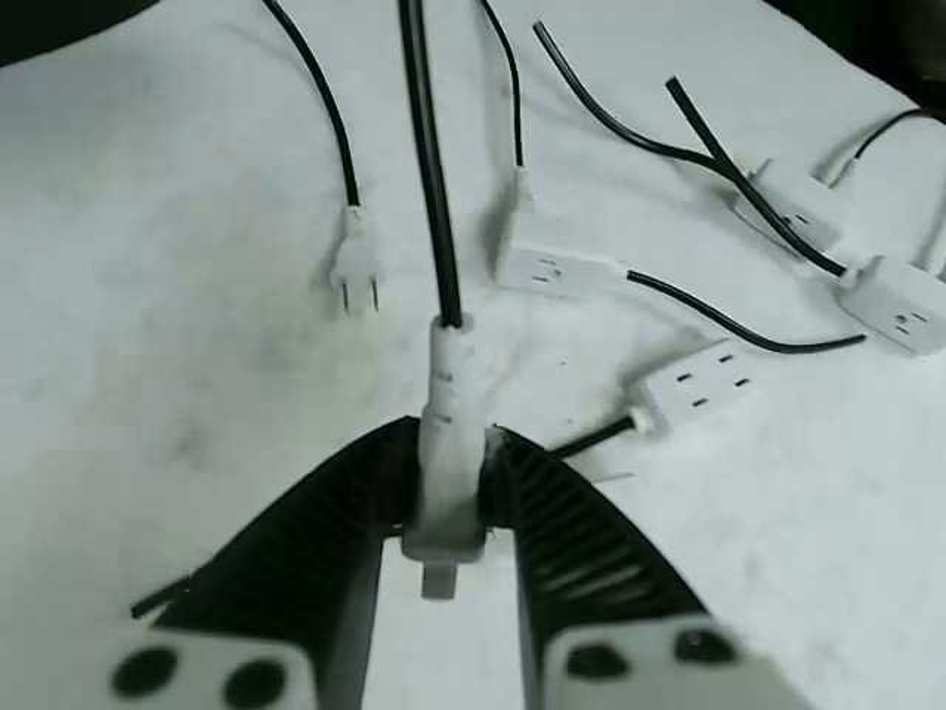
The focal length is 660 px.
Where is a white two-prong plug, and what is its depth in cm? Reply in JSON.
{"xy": [356, 269], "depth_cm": 28.8}
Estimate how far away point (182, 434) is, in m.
0.261
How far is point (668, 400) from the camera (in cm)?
27.7
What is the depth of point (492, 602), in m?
0.252
